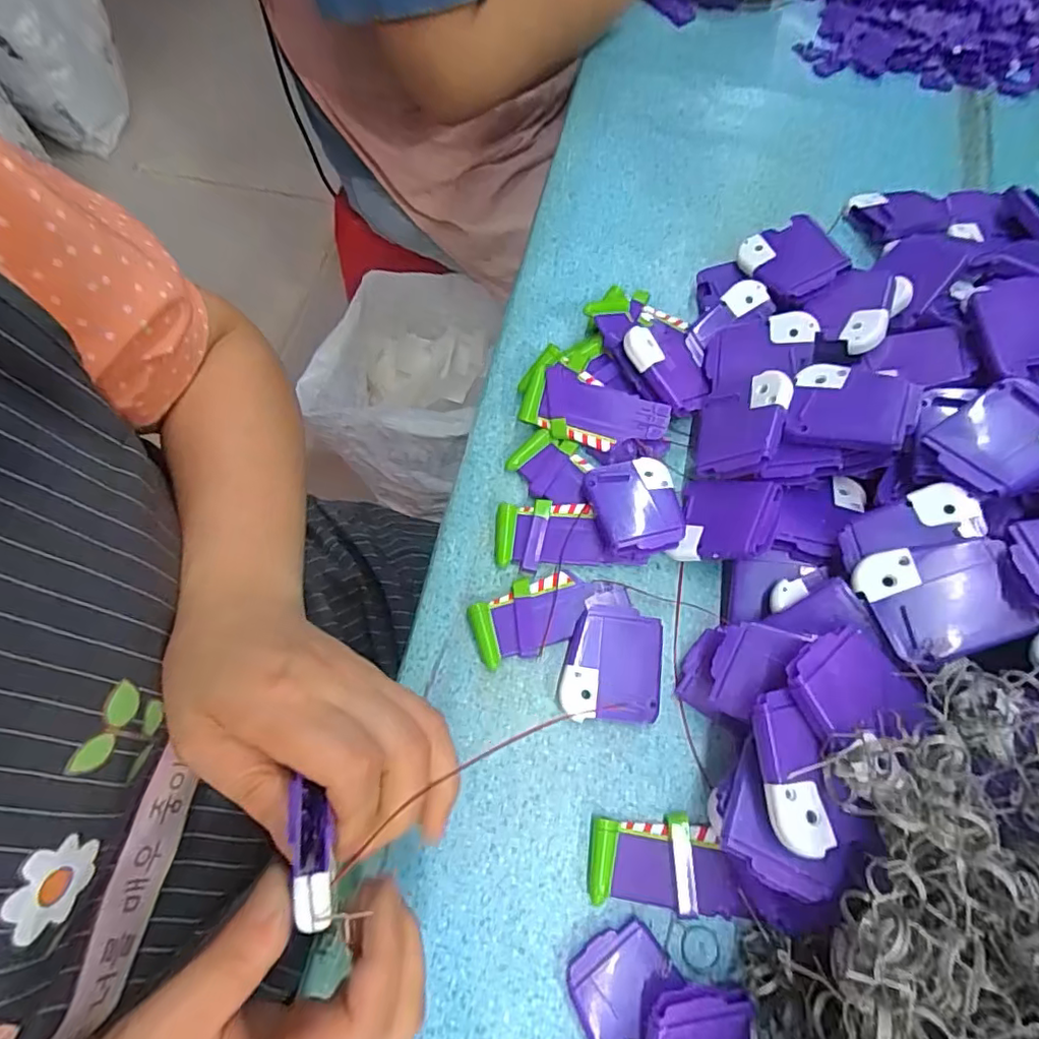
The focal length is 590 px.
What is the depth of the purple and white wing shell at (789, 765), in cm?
24.4
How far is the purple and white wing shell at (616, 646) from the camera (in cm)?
32.6
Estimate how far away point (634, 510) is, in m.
0.335
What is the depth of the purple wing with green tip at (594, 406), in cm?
36.9
